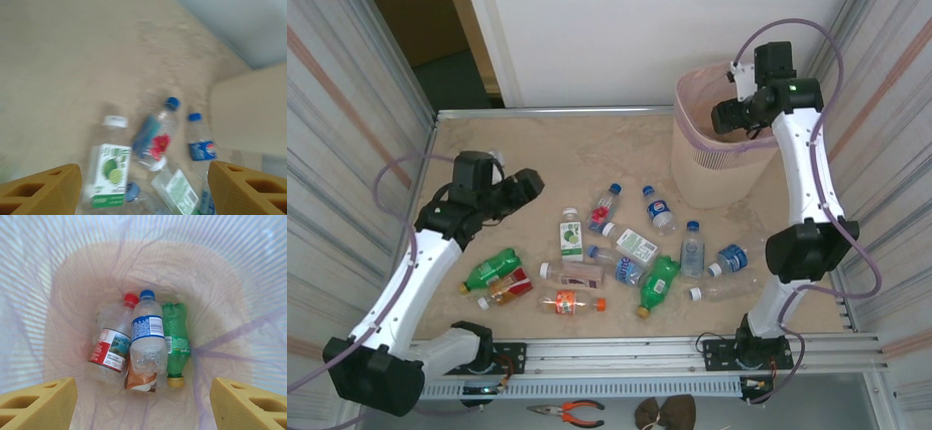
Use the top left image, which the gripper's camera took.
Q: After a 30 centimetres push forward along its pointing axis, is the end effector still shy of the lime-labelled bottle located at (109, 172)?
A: no
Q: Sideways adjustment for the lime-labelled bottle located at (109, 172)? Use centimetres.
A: left by 5.2 centimetres
